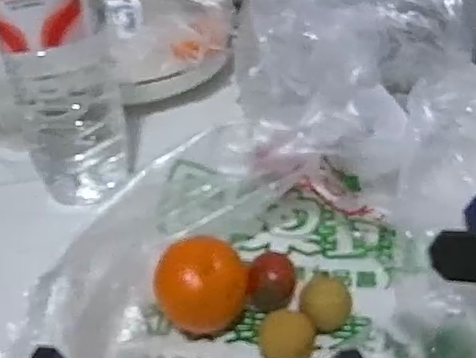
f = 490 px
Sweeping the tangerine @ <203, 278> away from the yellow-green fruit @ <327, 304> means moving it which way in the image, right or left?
left
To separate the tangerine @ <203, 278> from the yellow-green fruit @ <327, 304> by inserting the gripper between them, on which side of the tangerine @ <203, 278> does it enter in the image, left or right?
right
